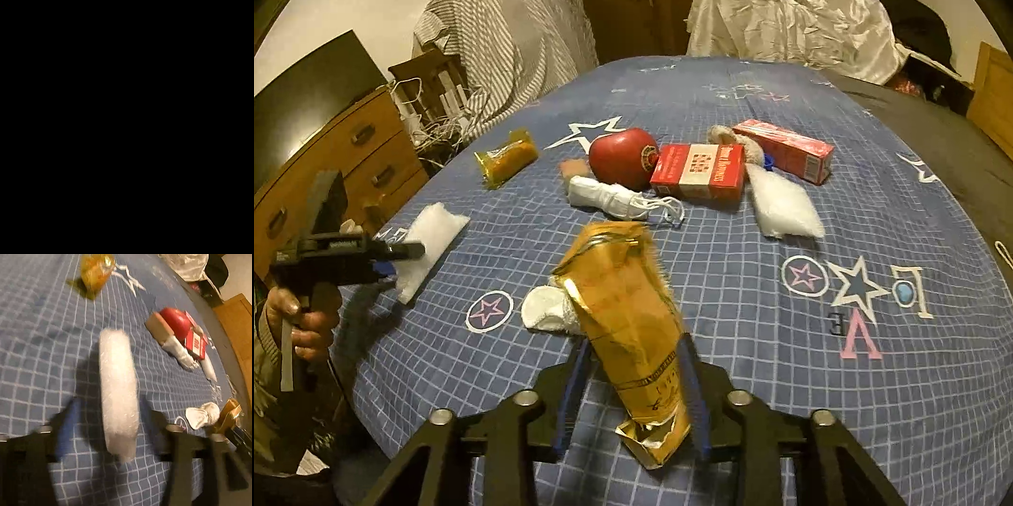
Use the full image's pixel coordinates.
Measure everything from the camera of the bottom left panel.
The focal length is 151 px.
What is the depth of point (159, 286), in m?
0.46
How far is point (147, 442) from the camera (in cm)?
14.6
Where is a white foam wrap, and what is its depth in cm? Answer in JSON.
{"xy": [118, 386], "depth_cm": 10.0}
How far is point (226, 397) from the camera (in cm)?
43.1
